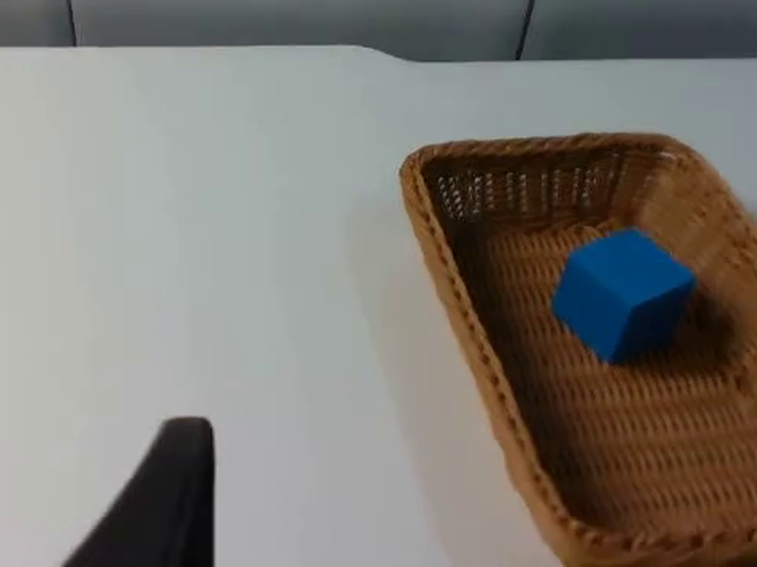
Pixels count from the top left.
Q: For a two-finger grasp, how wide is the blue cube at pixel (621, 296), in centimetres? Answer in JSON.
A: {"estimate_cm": 7.9}
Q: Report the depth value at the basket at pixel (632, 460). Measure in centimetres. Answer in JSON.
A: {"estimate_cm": 51.3}
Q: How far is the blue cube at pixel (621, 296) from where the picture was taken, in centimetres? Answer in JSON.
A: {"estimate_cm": 53.0}
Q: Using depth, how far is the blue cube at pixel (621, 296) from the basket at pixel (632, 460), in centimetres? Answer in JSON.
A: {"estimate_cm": 8.5}
